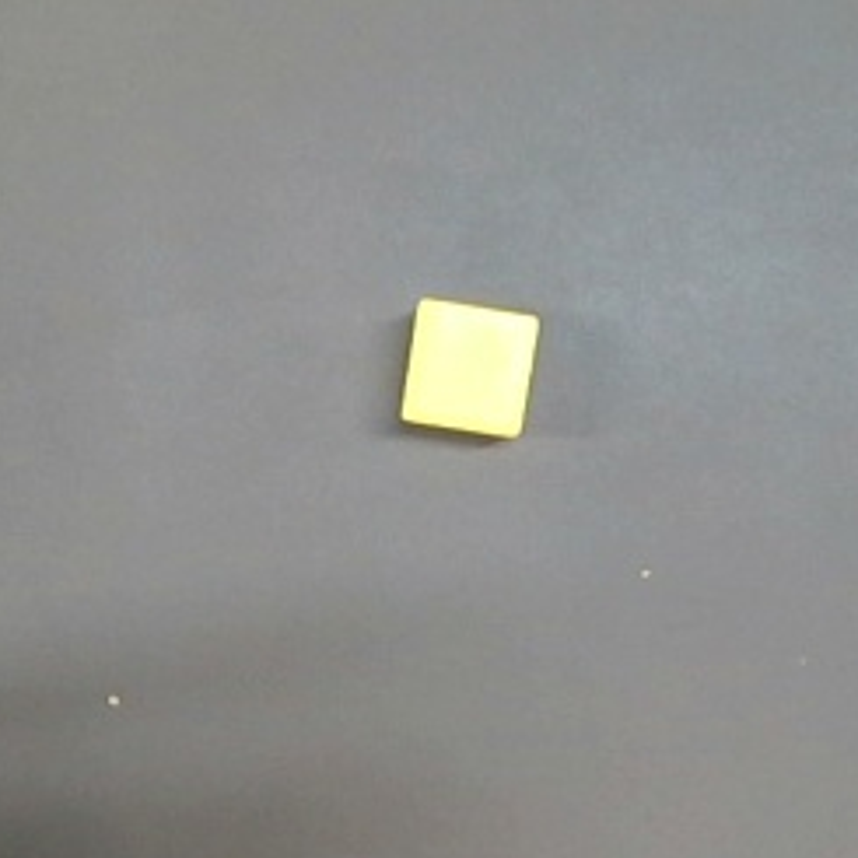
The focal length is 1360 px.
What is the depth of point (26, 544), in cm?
60.4
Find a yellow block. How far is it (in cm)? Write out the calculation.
Position in the image: (471, 365)
Opposite edges: (460, 428), (479, 310)
Span in pixels = sqrt((479 - 460)^2 + (428 - 310)^2) = 120 px
Physical span ≈ 4.7 cm
Depth = focal length * physical span / span in pixels = 1360 * 4.7 / 120 = 53.3 cm
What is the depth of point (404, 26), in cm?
57.1
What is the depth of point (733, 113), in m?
0.575
